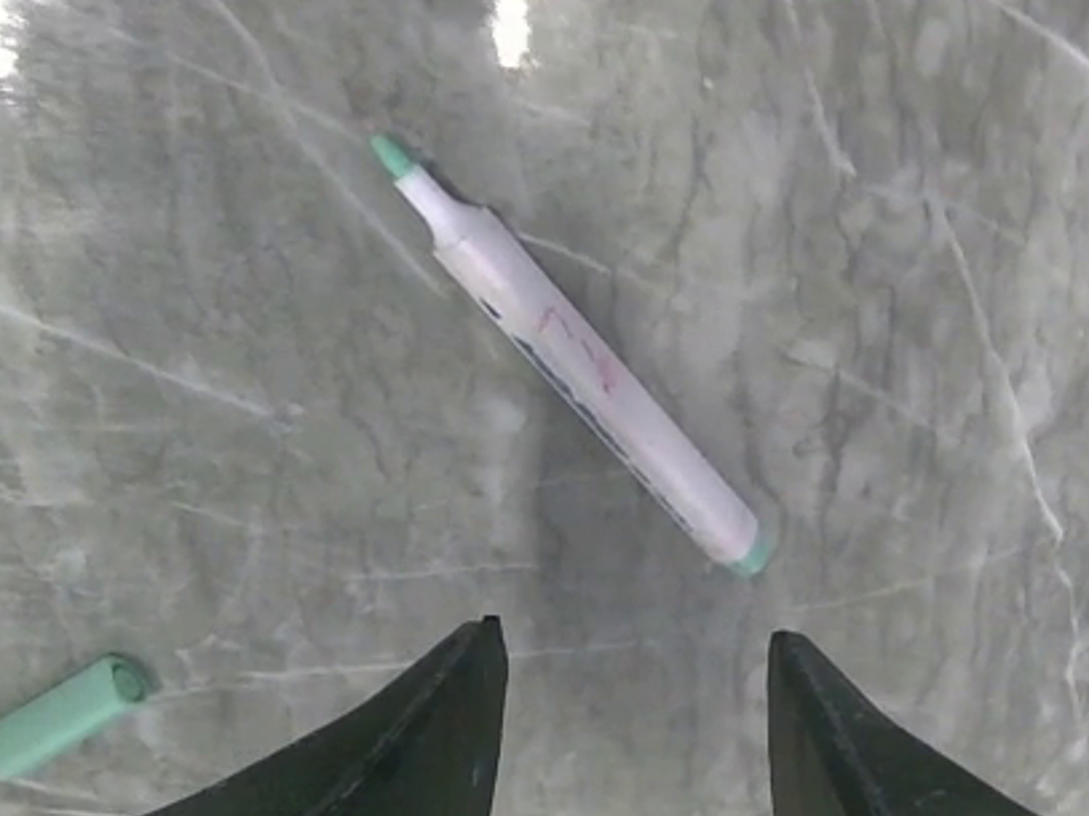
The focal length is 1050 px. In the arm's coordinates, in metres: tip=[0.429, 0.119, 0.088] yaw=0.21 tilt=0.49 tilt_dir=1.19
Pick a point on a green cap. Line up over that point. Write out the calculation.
Green cap: pixel (68, 712)
Going straight down, the gripper lands at: (548, 450)
Gap right in the image ~ -0.100 m
Gap up in the image ~ -0.045 m
Image right, in the arm's axes = (cos(yaw), sin(yaw)) = (cos(0.21), sin(0.21)) = (0.978, 0.208)
Image up, in the arm's axes = (-sin(yaw), cos(yaw)) = (-0.208, 0.978)
Move = gap right * image right + gap up * image up = -0.100 * (0.978, 0.208) + (-0.045) * (-0.208, 0.978) = (-0.088, -0.065) m
Goal = tip + move = (0.429, 0.119) + (-0.088, -0.065) = (0.341, 0.054) m
Length of the move = sqrt((-0.088)**2 + (-0.065)**2) = 0.109 m
Lined up already (within 0.02 m)? 0.109 >= 0.02, so no
